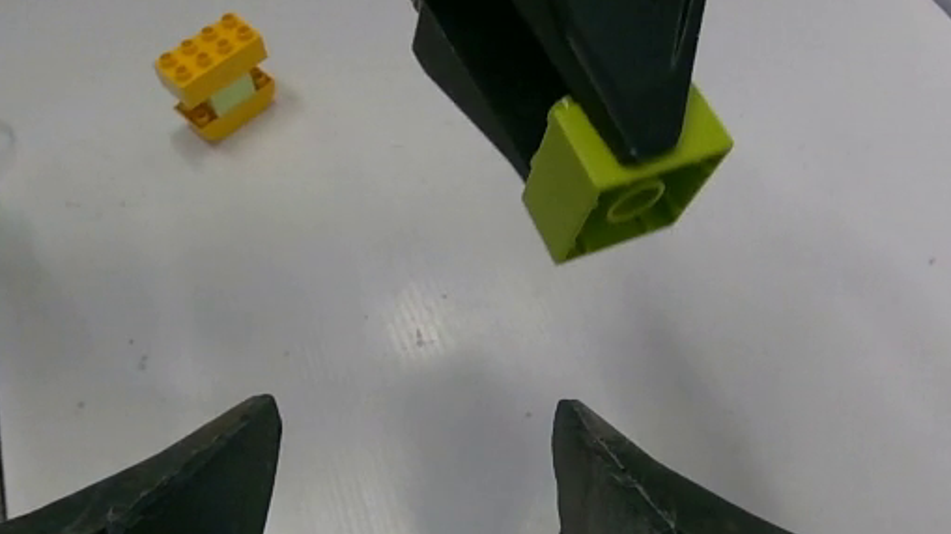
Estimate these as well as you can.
### If this photo were rotated 180 degrees, which would then sit nearer the bottom edge, the yellow brick at [210, 60] or the yellow-green lego at [587, 200]?
A. the yellow brick B. the yellow-green lego
A. the yellow brick

### To stop the yellow brick at [210, 60] from being pushed sideways into the yellow-green lego at [587, 200], which side of the yellow brick at [210, 60] should a stopper go on, left or right, as the camera sees it?
A. left B. right
B. right

### Would moving the gripper rightward in the image take it from the yellow brick at [210, 60] toward the yellow-green lego at [587, 200]?
A. yes B. no
A. yes

### Suppose someone stood far beyond both objects, looking straight back toward the camera. Which would be nearer to them, the yellow-green lego at [587, 200] or the yellow brick at [210, 60]?
A. the yellow brick B. the yellow-green lego
A. the yellow brick

### Suppose the yellow-green lego at [587, 200] and the yellow brick at [210, 60] traded spots. Would the yellow-green lego at [587, 200] then be farther from the camera than the yellow brick at [210, 60]?
A. no B. yes
B. yes

